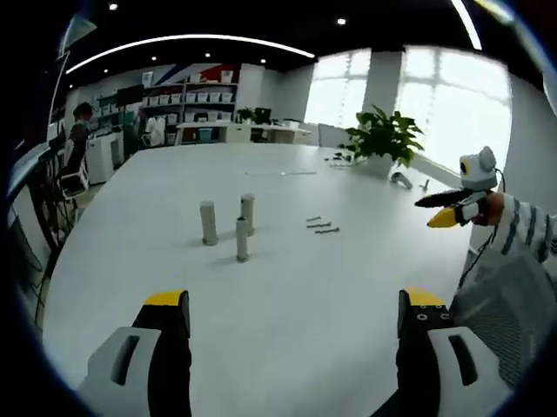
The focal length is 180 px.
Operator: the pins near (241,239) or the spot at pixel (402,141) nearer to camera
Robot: the pins near (241,239)
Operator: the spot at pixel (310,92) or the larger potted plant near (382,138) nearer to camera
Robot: the larger potted plant near (382,138)
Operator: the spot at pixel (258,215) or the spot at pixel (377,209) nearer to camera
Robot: the spot at pixel (258,215)
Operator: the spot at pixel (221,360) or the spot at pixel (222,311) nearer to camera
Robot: the spot at pixel (221,360)
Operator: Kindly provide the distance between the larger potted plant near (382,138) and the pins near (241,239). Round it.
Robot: 85 cm
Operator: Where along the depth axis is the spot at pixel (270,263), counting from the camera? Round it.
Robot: 24 cm
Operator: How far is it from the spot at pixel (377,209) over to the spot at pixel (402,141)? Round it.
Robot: 53 cm
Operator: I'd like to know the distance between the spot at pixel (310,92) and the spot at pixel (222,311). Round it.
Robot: 482 cm
